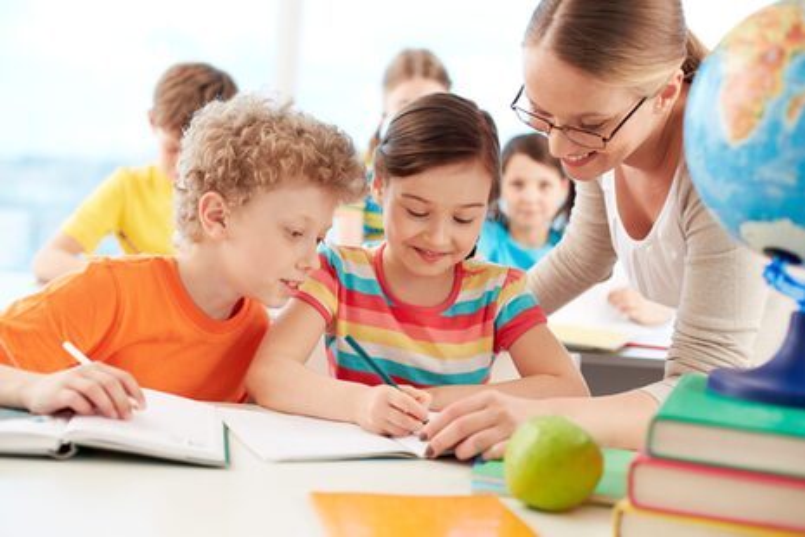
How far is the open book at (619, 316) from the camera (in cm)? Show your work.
Edges: (586, 290), (663, 359)
Actual size ≈ 24.5 cm
Size in pixels = √((663 − 586)² + (359 − 290)²) = 103 px
Focal length ≈ 1130 px
Distance from the camera = focal length × actual size / size in pixels = 1130 × 24.5 / 103 = 268.8 cm
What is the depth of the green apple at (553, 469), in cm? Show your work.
Edges: (503, 463), (604, 463)
Actual size ≈ 9.8 cm
Size in pixels = 604 − 503 = 101 px
Distance from the camera = focal length × actual size / size in pixels = 1130 × 9.8 / 101 = 109.6 cm
